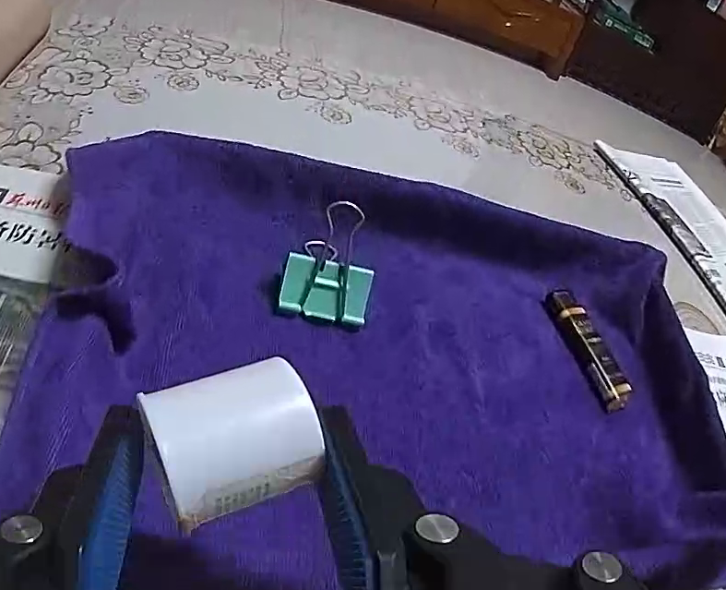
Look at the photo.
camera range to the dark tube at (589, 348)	307 millimetres
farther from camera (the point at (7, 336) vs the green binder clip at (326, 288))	the green binder clip at (326, 288)
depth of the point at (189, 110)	356 millimetres
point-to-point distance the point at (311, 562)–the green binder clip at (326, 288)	133 millimetres
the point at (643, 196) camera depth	517 millimetres
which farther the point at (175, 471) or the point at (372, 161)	the point at (372, 161)
